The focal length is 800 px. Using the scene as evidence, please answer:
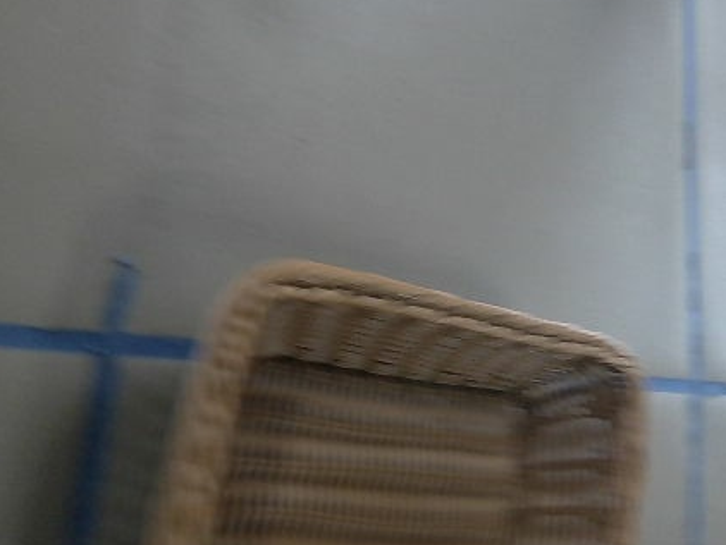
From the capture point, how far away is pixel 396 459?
40.6 cm

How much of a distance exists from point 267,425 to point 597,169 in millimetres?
292

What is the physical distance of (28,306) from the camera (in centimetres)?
32.9

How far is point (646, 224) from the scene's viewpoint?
1.804 ft

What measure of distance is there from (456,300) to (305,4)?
181 millimetres

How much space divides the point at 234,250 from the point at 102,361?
0.08 metres

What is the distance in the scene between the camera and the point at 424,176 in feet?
1.48

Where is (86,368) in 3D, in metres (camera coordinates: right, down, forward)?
(-0.110, 0.039, 0.335)

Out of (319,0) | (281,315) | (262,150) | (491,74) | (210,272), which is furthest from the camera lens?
(491,74)

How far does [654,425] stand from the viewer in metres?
0.53

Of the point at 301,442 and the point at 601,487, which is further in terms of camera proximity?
the point at 601,487

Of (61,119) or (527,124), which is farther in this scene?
(527,124)

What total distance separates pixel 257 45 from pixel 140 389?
6.99 inches

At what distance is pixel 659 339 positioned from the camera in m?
0.54

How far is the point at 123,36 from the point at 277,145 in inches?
3.38

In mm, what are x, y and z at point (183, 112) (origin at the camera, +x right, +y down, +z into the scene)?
(-83, -75, 379)

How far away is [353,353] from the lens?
382 mm

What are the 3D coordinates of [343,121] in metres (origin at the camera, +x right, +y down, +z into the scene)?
(-0.010, -0.081, 0.426)

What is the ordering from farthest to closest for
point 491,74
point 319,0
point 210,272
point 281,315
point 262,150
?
1. point 491,74
2. point 319,0
3. point 262,150
4. point 210,272
5. point 281,315

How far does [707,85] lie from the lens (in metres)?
0.61

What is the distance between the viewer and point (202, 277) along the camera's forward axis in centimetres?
37.2

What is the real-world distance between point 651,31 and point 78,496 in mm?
492

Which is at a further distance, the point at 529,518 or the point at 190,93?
the point at 529,518
